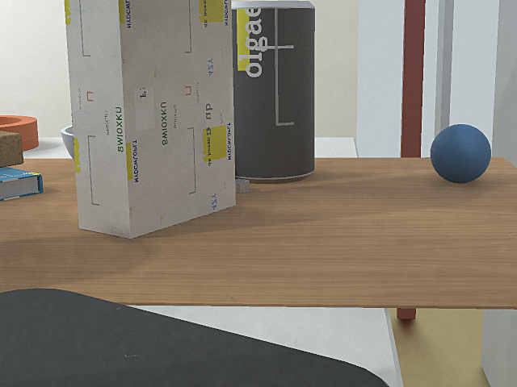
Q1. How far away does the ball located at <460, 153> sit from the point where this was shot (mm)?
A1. 507

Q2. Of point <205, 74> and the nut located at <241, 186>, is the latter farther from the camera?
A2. Yes

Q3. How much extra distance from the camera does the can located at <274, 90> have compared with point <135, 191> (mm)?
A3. 117

